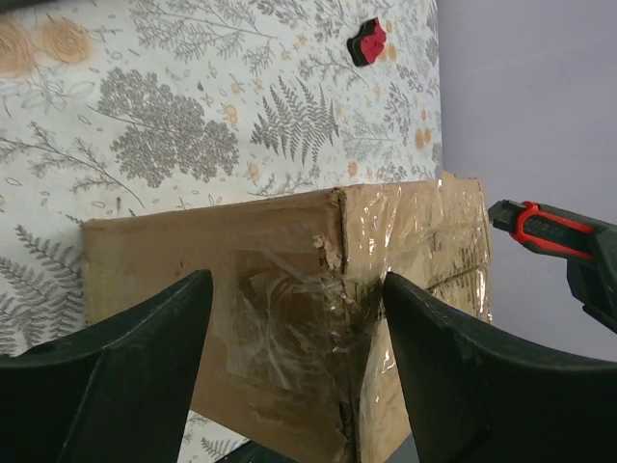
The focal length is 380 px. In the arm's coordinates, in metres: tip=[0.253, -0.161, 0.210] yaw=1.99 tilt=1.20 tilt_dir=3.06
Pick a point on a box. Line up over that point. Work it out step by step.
Box: pixel (299, 375)
Going straight down, the gripper lands at: (297, 280)
Error right in the picture ≈ -0.009 m
Error up in the picture ≈ -0.033 m
Picture right, in the arm's axes = (cos(yaw), sin(yaw)) = (cos(1.99), sin(1.99)) = (-0.407, 0.913)
Picture up, in the arm's axes = (-sin(yaw), cos(yaw)) = (-0.913, -0.407)
Move = error right * picture right + error up * picture up = -0.009 * (-0.407, 0.913) + (-0.033) * (-0.913, -0.407) = (0.034, 0.005) m
New position = tip + move = (0.253, -0.161) + (0.034, 0.005) = (0.287, -0.156) m
Distance to move = sqrt(0.034^2 + 0.005^2) = 0.034 m
Lined up before the move (within 0.02 m)? 0.034 >= 0.02, so no
